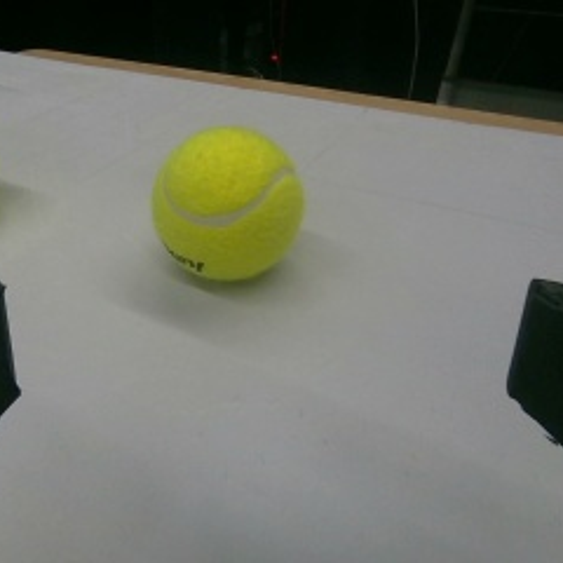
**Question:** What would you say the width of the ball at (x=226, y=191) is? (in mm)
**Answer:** 62 mm or so.

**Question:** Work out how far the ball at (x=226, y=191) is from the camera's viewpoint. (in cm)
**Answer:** 20 cm.

